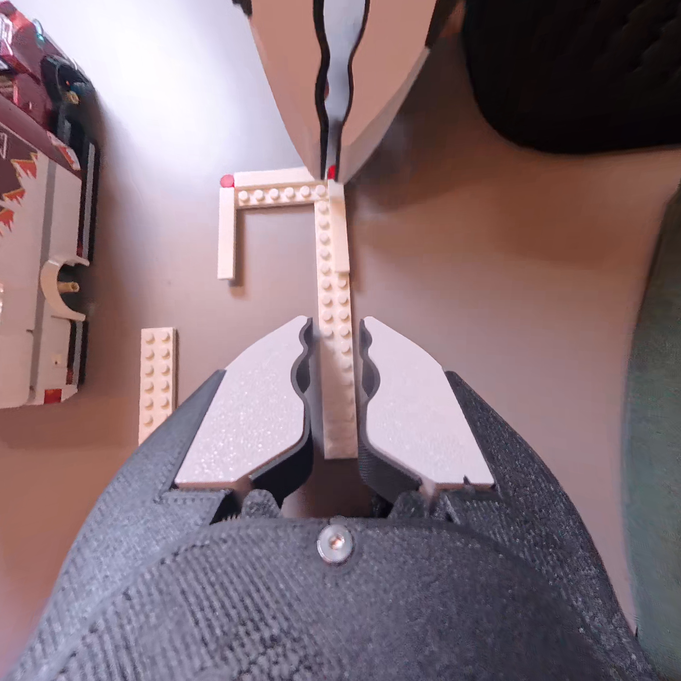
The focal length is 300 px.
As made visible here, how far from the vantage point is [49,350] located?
133 mm

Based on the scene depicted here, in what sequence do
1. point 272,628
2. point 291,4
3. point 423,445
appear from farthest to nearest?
point 291,4 → point 423,445 → point 272,628

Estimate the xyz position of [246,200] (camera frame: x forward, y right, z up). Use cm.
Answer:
(15.6, -4.9, 7.4)

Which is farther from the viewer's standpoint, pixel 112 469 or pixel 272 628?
pixel 112 469

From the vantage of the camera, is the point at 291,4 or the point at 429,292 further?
the point at 429,292

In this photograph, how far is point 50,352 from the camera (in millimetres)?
134

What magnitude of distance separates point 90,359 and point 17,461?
0.201ft

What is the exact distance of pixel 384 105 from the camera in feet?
0.372

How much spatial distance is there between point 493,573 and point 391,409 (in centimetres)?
4.0

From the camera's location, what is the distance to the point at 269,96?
164 millimetres

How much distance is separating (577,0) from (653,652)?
0.958 ft

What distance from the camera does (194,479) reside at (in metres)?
0.063

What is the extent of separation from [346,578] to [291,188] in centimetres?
16.1

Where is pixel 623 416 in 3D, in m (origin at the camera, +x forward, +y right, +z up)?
(0.140, 0.133, -0.036)

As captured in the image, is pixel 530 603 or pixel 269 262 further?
pixel 269 262

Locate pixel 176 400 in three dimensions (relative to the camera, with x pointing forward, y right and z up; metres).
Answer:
(0.149, -0.082, -0.030)

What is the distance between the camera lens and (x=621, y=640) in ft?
0.143

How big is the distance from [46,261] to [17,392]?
0.058 metres

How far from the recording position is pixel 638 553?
0.423 feet

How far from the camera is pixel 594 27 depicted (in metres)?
0.140

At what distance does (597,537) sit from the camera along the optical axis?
0.442ft

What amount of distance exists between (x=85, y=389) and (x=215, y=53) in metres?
0.198

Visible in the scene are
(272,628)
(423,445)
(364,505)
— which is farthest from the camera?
(364,505)
